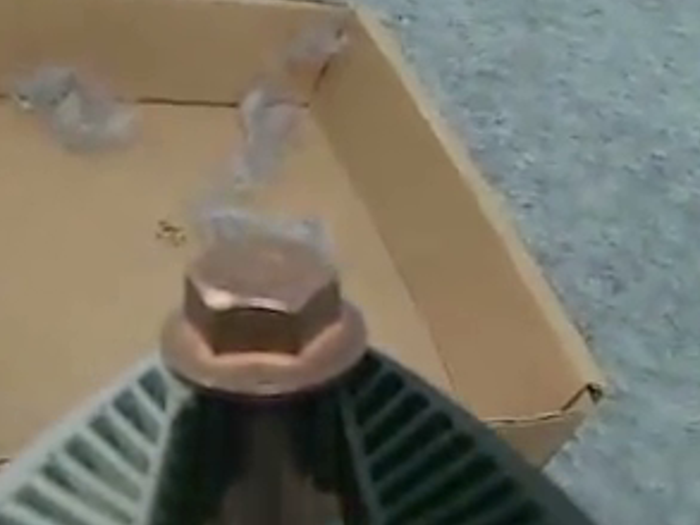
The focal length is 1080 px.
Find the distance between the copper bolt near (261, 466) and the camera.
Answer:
It's 0.116 metres away.
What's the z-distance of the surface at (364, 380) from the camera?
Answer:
Estimated at 0.118 metres.
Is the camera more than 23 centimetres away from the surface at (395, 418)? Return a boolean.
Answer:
False
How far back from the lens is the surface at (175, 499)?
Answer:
About 0.101 metres from the camera.
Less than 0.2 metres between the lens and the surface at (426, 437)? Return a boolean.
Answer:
True
